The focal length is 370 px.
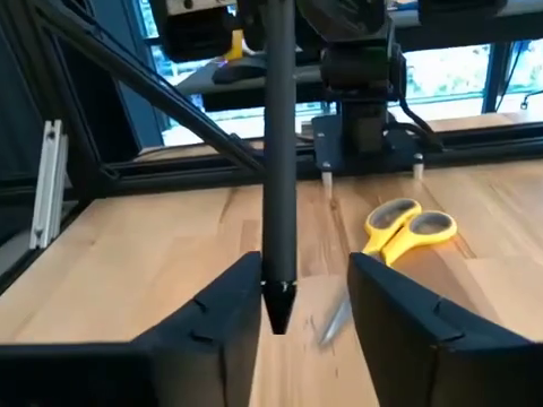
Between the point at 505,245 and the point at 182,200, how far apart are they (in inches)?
13.42

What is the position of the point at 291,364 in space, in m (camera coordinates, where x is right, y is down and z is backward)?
(0.013, 0.102, -0.231)

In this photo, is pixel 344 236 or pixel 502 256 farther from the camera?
pixel 344 236

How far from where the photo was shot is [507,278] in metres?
0.269

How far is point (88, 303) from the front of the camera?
0.306 m

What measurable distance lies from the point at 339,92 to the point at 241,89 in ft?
1.171

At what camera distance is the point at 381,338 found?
8.1 cm

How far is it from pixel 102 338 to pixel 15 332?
7.7 cm

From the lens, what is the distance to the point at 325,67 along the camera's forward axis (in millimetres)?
393

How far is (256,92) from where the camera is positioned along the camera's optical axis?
0.729 metres

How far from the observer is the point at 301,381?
21.9 cm

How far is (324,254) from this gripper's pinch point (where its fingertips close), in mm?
218

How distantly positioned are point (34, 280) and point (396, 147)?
1.344 ft

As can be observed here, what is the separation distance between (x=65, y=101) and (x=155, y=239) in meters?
0.202

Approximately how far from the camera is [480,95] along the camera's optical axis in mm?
2717

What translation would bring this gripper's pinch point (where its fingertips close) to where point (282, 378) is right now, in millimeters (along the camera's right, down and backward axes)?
(-5, 88, -114)

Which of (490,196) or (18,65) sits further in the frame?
(18,65)

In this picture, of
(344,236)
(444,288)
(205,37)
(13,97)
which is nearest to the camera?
(205,37)

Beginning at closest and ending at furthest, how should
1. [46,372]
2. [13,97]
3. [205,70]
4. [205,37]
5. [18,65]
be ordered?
[46,372] < [205,37] < [18,65] < [205,70] < [13,97]

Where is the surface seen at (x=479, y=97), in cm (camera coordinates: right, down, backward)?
(156.9, -79.9, -273.1)

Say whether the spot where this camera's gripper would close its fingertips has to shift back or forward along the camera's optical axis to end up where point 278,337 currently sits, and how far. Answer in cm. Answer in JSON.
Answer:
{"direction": "forward", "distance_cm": 14.2}

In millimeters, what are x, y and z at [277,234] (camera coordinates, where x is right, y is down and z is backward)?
(2, 8, -99)

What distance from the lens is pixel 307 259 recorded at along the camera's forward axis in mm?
321

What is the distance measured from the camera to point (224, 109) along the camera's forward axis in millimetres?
764

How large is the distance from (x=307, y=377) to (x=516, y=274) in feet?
0.586

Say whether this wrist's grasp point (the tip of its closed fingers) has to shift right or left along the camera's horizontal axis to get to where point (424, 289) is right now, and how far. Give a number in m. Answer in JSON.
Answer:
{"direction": "right", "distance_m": 0.021}

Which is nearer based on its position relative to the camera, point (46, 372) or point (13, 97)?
point (46, 372)
